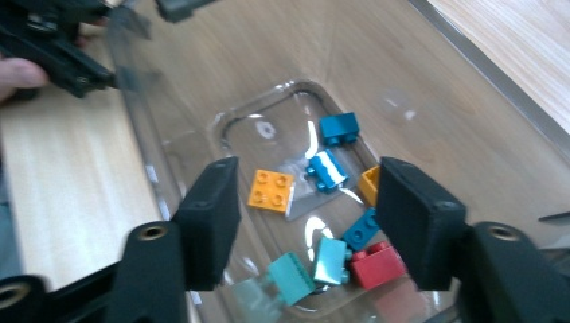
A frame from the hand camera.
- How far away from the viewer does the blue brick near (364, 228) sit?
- It's about 21.3cm away.
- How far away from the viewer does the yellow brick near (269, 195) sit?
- It's about 23.8cm away.
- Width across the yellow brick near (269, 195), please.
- Looks like 3.1cm.
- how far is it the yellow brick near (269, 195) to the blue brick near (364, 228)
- Just about 7.8cm.
